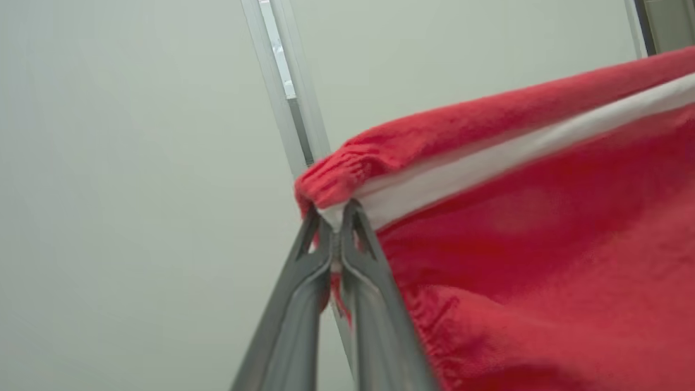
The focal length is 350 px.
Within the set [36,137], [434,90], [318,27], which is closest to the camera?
[36,137]

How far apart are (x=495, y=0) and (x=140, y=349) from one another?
99.3 centimetres

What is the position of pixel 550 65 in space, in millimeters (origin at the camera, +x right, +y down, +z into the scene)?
(474, -306, 826)

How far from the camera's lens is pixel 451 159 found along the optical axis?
122 millimetres

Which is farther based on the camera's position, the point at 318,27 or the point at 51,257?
the point at 318,27

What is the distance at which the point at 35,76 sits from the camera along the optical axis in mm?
502

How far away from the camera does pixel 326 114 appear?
0.660 meters

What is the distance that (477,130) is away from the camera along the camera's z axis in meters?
0.127

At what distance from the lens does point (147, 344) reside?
55.5 centimetres

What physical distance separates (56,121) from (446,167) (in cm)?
65.0

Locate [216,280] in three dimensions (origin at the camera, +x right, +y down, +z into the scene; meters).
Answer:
(-0.232, 0.152, 0.598)

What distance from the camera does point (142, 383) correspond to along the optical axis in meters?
0.550

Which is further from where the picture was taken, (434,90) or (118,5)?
(434,90)

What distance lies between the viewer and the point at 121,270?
546 millimetres

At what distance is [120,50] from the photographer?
0.546 meters

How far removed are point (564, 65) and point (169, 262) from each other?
962 millimetres

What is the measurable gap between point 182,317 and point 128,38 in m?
0.489

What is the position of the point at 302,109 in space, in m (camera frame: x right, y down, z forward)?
(-0.085, -0.162, 0.645)

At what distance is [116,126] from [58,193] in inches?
5.54

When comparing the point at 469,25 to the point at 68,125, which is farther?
the point at 469,25

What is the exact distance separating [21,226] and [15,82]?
23.1 cm

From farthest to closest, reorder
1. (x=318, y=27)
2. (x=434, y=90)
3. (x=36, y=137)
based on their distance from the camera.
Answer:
(x=434, y=90)
(x=318, y=27)
(x=36, y=137)

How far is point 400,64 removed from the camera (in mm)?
705
